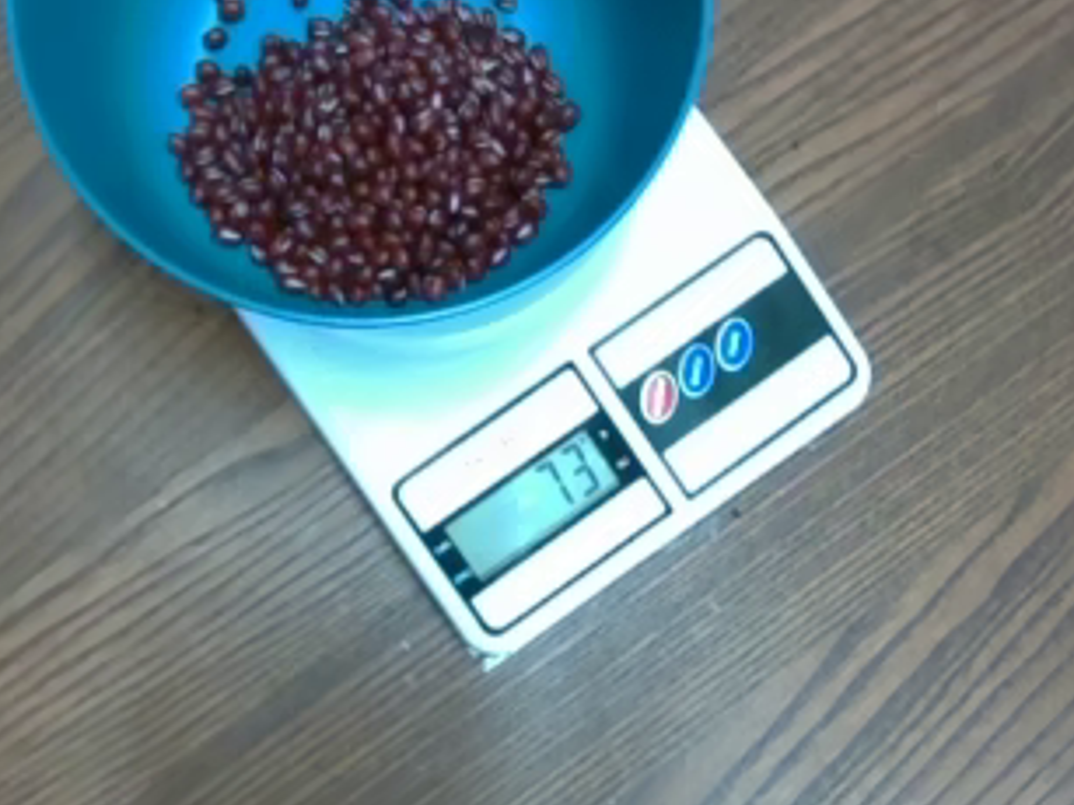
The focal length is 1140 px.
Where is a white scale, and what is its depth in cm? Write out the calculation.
Position in the image: (550, 428)
Opposite edges: (366, 493), (773, 214)
Span in pixels = sqrt((773 - 366)^2 + (493 - 214)^2) = 493 px
Physical span: about 15.2 cm
Depth = focal length * physical span / span in pixels = 1140 * 15.2 / 493 = 35.1 cm
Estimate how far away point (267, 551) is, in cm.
35.9
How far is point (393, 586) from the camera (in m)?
0.359
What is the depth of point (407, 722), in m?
0.355
